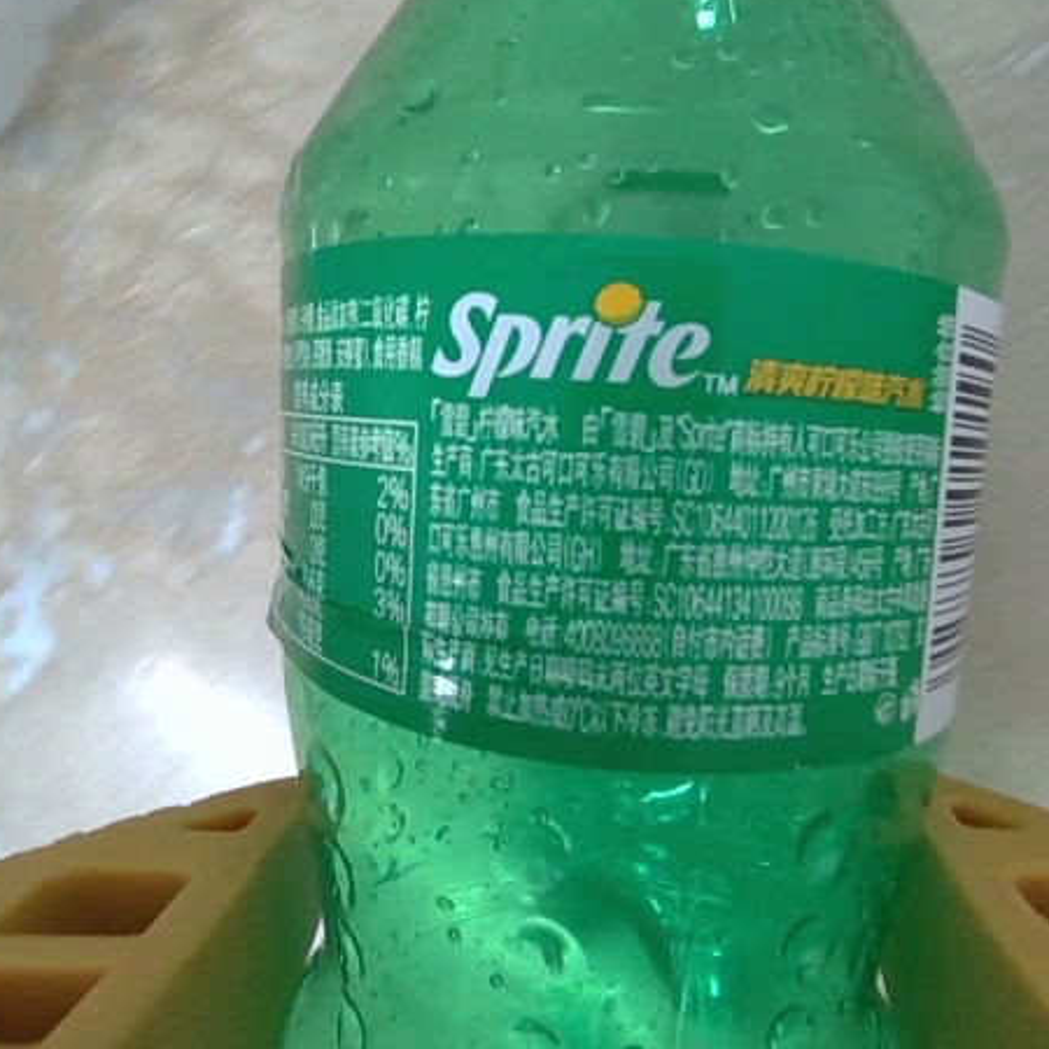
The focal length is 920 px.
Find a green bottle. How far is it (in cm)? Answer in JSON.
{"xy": [644, 227], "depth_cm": 5.4}
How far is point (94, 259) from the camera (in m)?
0.137
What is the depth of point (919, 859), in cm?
7.6
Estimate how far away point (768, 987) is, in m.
0.062
